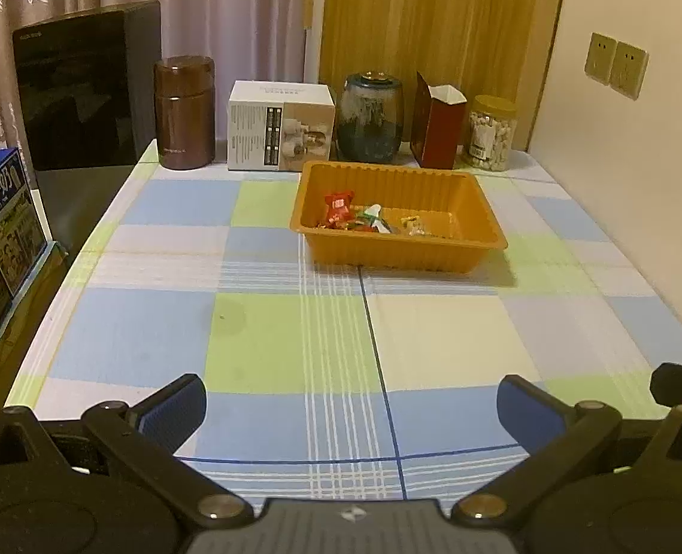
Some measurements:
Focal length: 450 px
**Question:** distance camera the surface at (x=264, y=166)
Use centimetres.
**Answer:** From the viewpoint of this photo, the surface at (x=264, y=166) is 77.8 cm away.

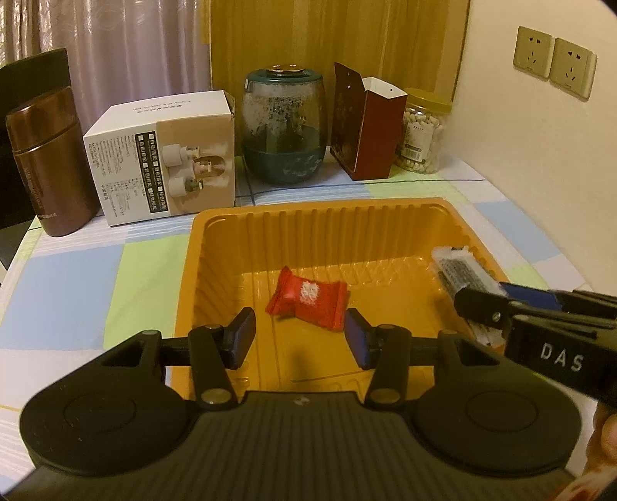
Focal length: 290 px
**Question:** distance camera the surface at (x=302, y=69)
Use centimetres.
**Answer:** From the viewpoint of this photo, the surface at (x=302, y=69) is 33.6 cm away.

